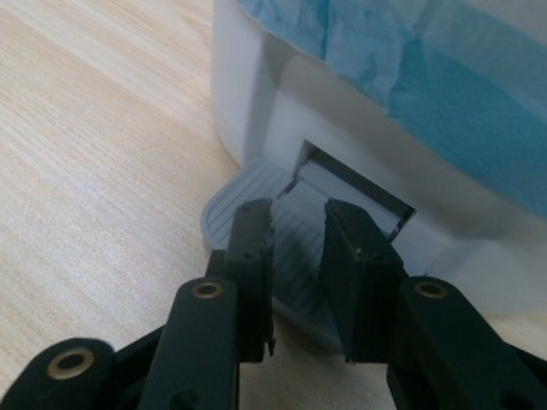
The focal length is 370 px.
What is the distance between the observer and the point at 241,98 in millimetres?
112

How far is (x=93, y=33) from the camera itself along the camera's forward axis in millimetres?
180

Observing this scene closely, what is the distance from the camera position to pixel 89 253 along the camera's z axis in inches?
4.56

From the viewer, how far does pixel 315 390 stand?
4.21 inches

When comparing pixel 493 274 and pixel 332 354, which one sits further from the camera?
pixel 332 354

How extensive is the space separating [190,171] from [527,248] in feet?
0.358

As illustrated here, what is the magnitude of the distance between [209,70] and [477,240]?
144 millimetres

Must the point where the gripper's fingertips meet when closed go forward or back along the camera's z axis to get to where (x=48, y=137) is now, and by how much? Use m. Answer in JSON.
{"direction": "forward", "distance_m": 0.025}

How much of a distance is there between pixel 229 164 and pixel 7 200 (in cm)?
7.8

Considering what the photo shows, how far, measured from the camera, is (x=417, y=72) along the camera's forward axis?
0.064 m

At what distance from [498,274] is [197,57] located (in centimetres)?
16.1

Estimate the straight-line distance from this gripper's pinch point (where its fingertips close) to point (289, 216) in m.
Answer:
0.011

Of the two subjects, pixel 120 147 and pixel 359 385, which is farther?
pixel 120 147

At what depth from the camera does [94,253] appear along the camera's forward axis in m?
0.116

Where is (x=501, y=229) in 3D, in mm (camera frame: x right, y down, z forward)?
(47, 5, 77)

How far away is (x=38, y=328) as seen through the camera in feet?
0.330

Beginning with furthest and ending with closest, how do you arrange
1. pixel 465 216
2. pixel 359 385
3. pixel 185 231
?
pixel 185 231, pixel 359 385, pixel 465 216

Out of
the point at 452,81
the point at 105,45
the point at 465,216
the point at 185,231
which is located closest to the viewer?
the point at 452,81

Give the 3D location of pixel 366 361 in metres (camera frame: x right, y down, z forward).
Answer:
(0.019, 0.033, 0.078)

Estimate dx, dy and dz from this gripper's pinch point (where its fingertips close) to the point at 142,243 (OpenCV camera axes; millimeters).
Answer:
(-49, 4, 9)

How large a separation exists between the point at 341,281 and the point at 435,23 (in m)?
0.052

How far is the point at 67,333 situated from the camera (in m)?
0.101

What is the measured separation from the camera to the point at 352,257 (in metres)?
0.076

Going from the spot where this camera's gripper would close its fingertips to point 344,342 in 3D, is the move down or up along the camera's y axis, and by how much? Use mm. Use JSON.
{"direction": "down", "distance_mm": 21}

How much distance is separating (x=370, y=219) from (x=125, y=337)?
0.247 feet

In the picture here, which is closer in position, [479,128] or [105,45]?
[479,128]

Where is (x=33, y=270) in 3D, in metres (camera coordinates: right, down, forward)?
(-0.073, 0.020, 0.109)
